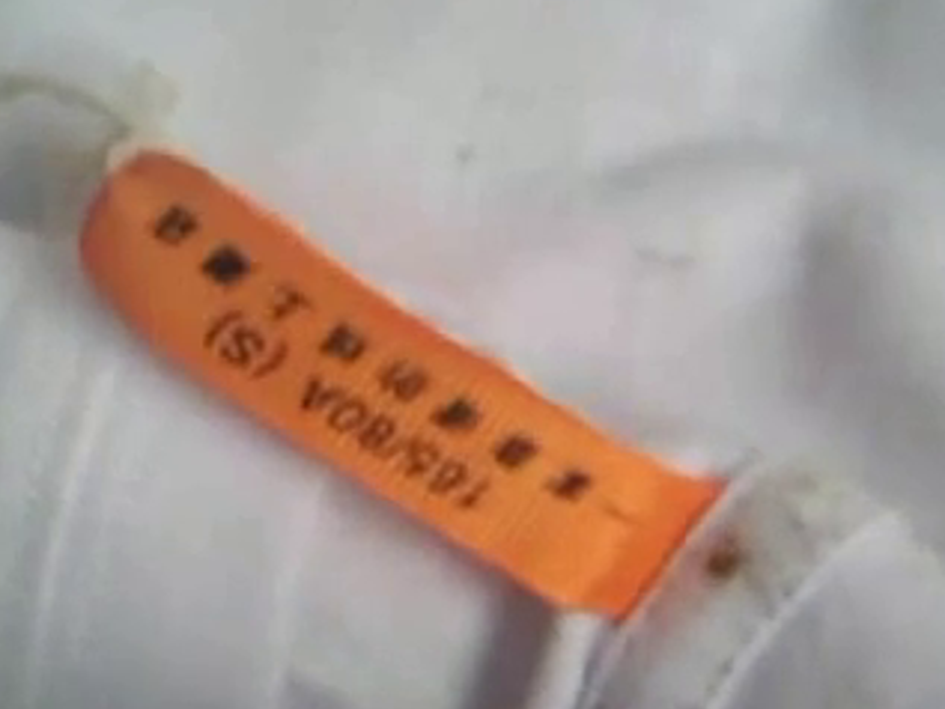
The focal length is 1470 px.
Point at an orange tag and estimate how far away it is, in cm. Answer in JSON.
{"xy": [397, 385], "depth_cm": 11.1}
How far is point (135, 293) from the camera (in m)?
0.110
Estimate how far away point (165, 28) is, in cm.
12.6
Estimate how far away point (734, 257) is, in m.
0.122
